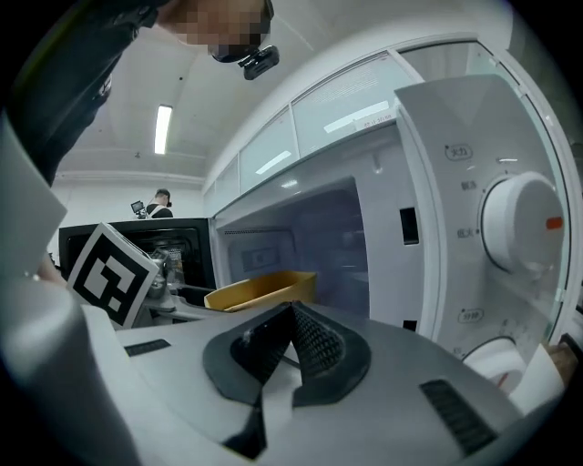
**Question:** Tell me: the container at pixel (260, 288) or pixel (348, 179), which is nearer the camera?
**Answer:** pixel (348, 179)

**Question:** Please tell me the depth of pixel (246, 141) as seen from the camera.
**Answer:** 172.4 cm

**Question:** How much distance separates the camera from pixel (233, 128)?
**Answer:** 202.3 cm

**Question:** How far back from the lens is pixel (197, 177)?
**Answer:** 305.5 cm

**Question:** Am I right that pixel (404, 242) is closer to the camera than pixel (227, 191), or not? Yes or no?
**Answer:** yes

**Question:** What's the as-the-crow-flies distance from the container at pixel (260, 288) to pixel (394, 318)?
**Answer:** 22.0 cm

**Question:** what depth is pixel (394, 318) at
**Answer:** 8.1 cm

